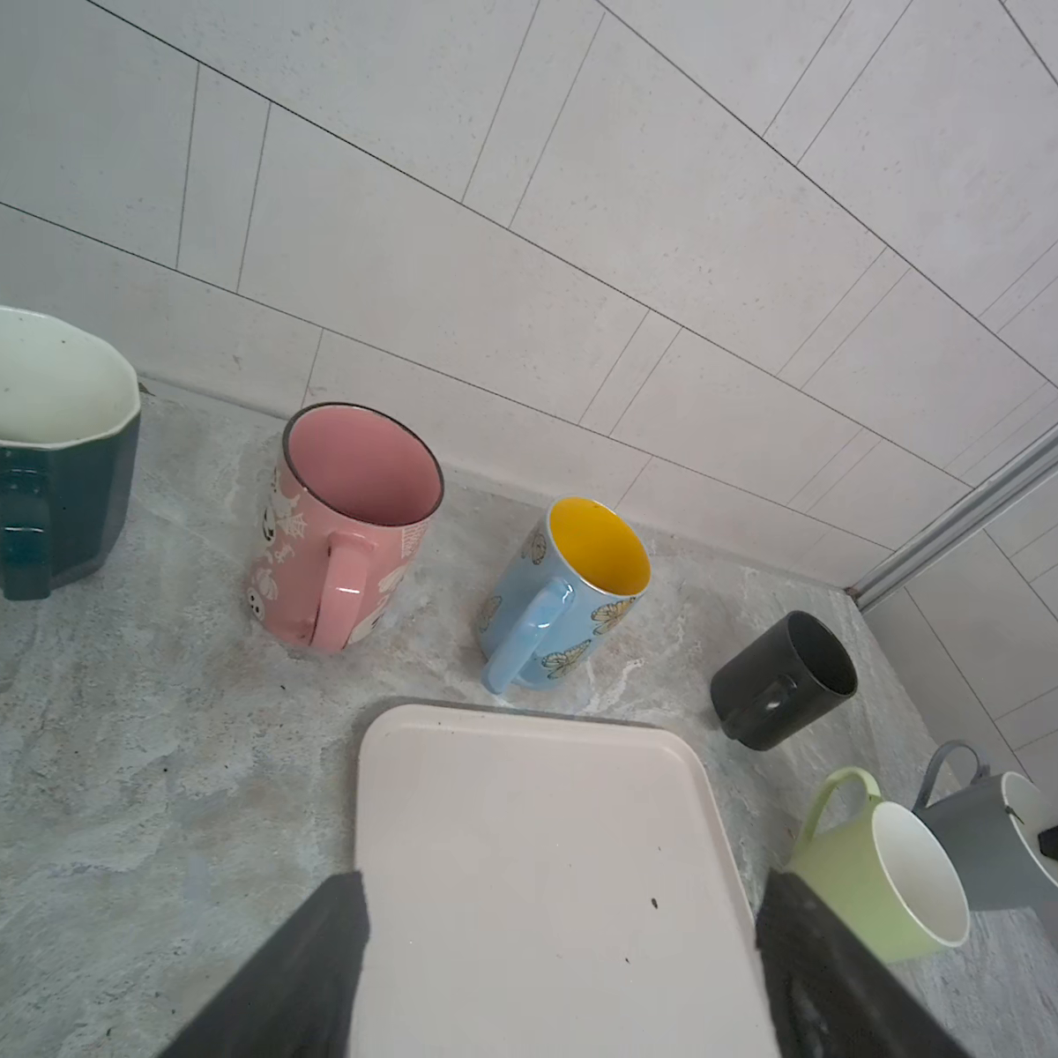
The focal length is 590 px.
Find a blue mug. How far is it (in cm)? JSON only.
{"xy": [577, 578], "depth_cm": 36.2}
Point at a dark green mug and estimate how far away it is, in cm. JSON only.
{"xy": [6, 394], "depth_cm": 28.5}
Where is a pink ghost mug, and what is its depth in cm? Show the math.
Location: (359, 479)
Opposite edges: (316, 650), (376, 411)
Apparent size = √((376 - 316)² + (650 - 411)²) = 246 px
Actual size ≈ 13.8 cm
Depth = focal length × actual size / apparent size = 590 × 13.8 / 246 = 33.1 cm
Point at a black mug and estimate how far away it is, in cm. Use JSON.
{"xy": [788, 677], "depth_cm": 48.2}
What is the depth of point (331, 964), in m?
0.08
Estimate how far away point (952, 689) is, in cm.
78.3
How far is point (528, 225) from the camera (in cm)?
43.7
